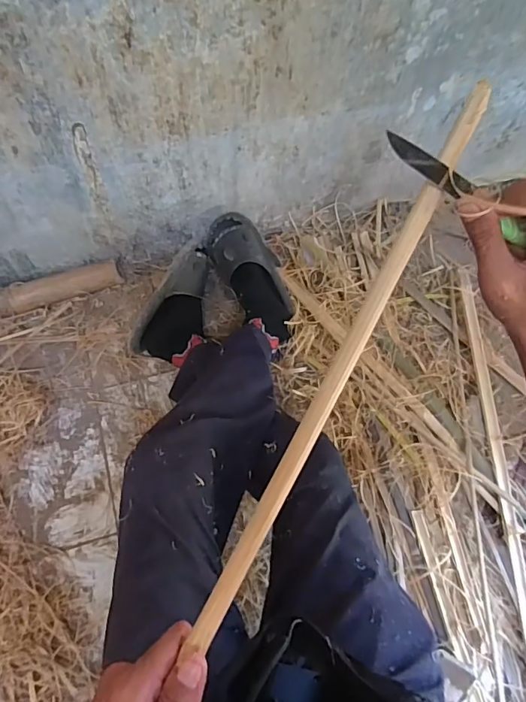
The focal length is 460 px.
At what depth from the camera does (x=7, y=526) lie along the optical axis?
0.885 m

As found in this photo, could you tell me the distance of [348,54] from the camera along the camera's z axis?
837 mm

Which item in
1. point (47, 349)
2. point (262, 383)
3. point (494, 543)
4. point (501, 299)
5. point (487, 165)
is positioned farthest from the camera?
point (487, 165)

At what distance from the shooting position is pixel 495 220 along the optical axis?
315 mm

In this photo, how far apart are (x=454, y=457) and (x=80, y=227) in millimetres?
930

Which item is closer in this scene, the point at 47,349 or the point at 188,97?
the point at 188,97

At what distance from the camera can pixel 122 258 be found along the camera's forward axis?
1.146m

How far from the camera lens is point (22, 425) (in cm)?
90.2

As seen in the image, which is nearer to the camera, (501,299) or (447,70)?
(501,299)

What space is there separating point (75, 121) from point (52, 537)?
0.768 metres

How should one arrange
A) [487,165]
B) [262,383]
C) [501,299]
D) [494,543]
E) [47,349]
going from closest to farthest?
[501,299]
[262,383]
[494,543]
[47,349]
[487,165]

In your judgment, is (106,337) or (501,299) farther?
(106,337)

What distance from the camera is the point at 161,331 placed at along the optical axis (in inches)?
39.84

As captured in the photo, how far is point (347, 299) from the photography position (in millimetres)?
1082

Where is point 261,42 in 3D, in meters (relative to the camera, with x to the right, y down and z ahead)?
(-0.003, -0.513, 0.766)

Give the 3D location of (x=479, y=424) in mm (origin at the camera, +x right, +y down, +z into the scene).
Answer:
(458, 155, 976)

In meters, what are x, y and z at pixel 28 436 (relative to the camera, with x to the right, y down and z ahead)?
(-0.480, 0.175, 0.943)

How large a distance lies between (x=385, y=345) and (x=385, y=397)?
11.9 cm

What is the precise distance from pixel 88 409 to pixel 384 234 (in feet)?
2.831

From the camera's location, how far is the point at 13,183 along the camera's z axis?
2.810 ft

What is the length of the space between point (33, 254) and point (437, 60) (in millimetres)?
953

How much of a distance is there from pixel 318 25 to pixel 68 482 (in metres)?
0.964

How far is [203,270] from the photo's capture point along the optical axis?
103.8 cm
